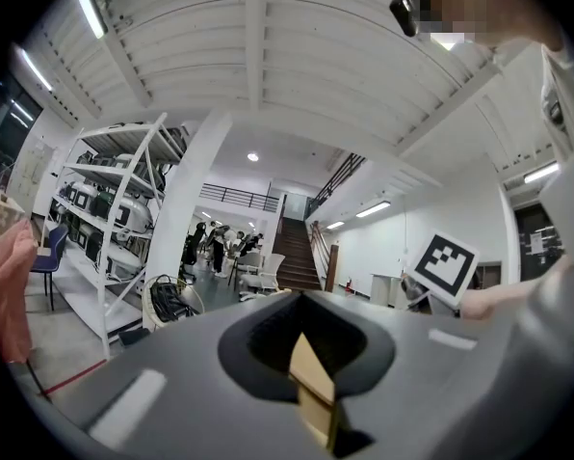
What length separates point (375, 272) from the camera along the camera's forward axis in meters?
3.336

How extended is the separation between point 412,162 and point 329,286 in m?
2.914

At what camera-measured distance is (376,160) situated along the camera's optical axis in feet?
5.718

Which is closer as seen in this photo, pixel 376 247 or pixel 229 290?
pixel 229 290

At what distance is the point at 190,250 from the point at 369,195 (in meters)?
3.969

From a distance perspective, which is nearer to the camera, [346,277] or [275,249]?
[275,249]

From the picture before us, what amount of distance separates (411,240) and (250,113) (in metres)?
3.543

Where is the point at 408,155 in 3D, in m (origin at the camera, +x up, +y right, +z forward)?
(1.089, 1.793, 1.579)

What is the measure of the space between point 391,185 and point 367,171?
730 mm

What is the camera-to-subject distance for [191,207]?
135.5 centimetres

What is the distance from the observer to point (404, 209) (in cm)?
264.4

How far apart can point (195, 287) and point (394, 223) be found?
430.3cm

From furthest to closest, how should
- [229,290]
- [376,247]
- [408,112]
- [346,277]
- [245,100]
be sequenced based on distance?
1. [346,277]
2. [376,247]
3. [229,290]
4. [245,100]
5. [408,112]

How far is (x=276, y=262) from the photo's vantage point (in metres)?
2.357

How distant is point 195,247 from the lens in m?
2.446

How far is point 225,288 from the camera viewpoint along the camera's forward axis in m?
2.522

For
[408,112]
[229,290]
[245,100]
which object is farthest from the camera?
[229,290]

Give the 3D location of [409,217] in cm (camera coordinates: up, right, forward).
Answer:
(24.3, 261.5, 250.1)

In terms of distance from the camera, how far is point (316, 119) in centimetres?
152.1

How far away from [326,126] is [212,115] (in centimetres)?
141.1

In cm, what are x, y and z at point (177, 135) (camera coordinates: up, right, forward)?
(93.4, -112.3, 111.7)

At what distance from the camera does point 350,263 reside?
449.2 cm
